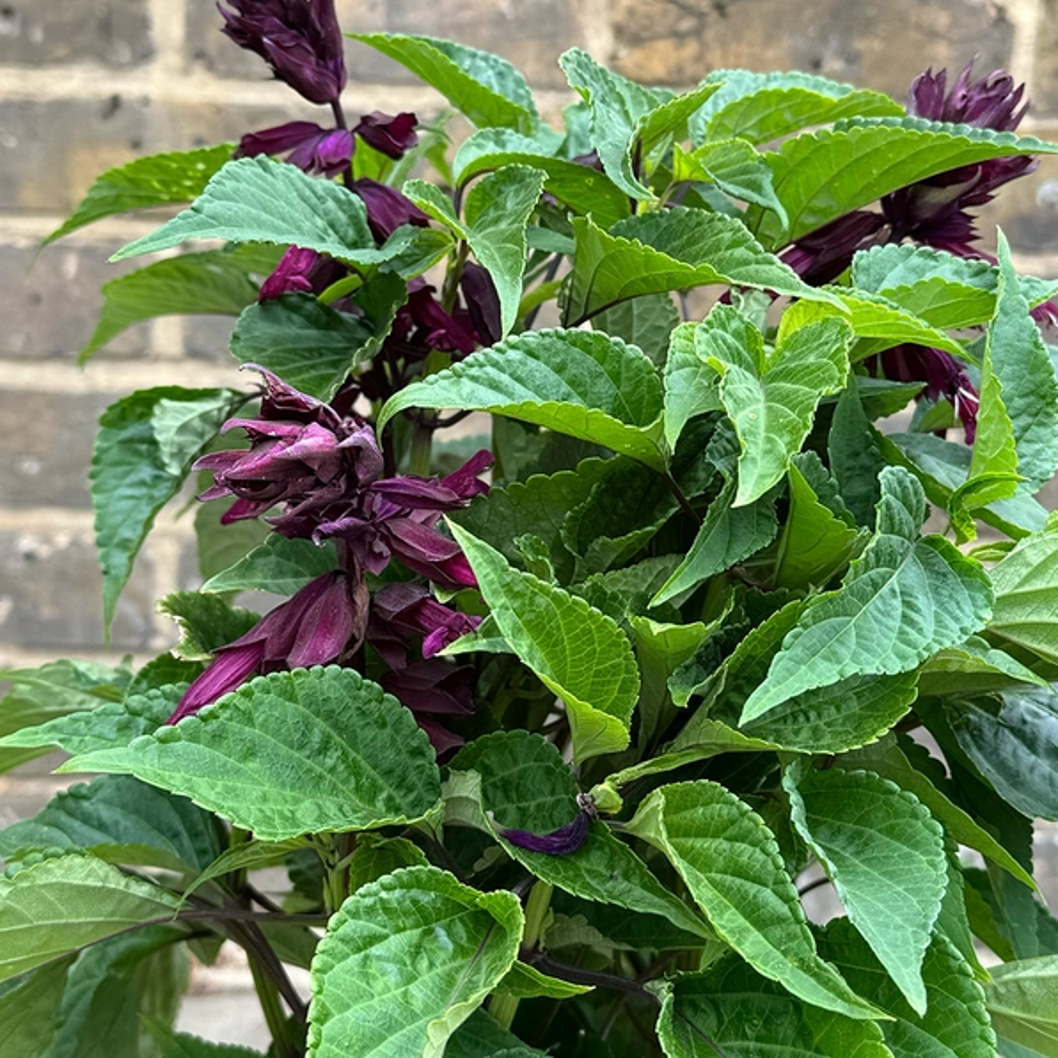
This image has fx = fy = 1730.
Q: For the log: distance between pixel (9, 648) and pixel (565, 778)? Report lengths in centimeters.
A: 65.5
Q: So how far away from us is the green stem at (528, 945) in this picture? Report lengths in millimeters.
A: 481
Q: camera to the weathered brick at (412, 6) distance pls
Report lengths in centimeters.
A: 96.7
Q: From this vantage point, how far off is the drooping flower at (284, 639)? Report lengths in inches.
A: 18.2
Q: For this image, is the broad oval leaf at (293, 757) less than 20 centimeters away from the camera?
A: No.
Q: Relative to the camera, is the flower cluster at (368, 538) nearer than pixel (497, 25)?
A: Yes.
